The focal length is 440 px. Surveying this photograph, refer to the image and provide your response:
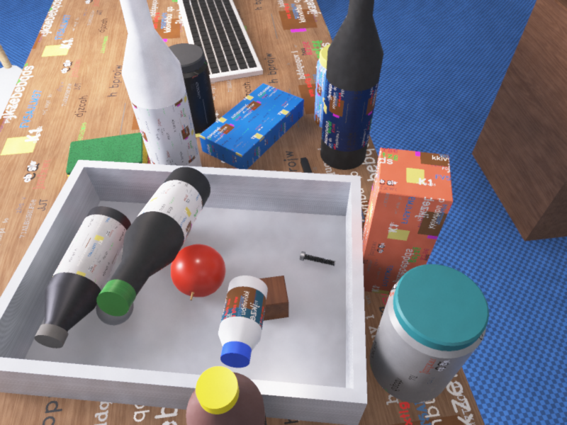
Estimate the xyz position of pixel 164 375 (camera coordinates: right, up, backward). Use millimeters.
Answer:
(-116, -159, -431)

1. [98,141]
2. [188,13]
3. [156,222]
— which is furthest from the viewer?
[188,13]

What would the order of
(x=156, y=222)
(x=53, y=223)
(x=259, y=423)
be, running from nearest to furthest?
(x=259, y=423) < (x=156, y=222) < (x=53, y=223)

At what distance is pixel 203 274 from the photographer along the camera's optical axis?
522 mm

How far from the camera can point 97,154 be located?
0.692 meters

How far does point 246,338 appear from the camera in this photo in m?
0.446

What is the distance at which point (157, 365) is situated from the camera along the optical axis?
0.511 meters

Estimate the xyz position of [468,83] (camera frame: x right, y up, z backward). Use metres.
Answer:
(1.002, 0.698, -2.397)

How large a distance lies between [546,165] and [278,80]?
1138 millimetres

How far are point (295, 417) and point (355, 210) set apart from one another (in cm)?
25.4

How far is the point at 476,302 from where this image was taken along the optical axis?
1.301ft

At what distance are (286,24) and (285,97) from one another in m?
0.341

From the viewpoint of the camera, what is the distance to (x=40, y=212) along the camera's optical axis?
26.24 inches

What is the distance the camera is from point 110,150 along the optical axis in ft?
2.292

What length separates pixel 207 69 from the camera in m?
0.713

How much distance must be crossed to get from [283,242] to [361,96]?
230 mm

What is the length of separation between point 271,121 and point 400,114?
164.6 centimetres

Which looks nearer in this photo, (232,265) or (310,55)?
(232,265)

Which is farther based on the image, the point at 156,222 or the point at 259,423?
the point at 156,222

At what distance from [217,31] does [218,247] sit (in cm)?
58.2

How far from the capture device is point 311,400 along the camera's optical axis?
0.420 m

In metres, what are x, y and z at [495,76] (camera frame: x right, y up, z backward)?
(1.170, 0.755, -2.442)
